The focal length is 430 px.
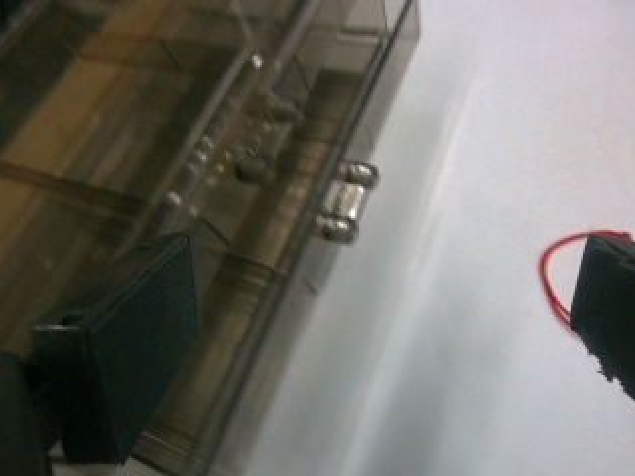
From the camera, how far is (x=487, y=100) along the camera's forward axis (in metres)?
0.240

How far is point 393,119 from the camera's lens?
25.0cm

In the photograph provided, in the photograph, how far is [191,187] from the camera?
129 mm

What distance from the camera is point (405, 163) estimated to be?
235 mm

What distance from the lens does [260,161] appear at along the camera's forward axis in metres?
0.145

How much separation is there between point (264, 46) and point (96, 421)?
12.5 cm

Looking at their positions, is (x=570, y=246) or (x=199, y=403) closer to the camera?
(x=199, y=403)

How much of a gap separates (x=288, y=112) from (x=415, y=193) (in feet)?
0.320

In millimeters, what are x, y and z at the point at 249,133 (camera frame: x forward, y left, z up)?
(147, 23, 35)

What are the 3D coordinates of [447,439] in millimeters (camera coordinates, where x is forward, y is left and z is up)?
(173, -54, -83)

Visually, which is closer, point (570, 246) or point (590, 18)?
point (570, 246)

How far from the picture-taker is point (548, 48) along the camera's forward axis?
0.803 feet

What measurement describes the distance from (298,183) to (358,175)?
2.7cm

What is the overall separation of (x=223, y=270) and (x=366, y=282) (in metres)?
0.082

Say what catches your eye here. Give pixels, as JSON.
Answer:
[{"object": "drawer knob", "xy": [348, 199]}]

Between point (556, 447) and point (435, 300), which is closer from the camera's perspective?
point (556, 447)

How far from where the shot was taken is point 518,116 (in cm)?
23.0

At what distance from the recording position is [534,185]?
211mm
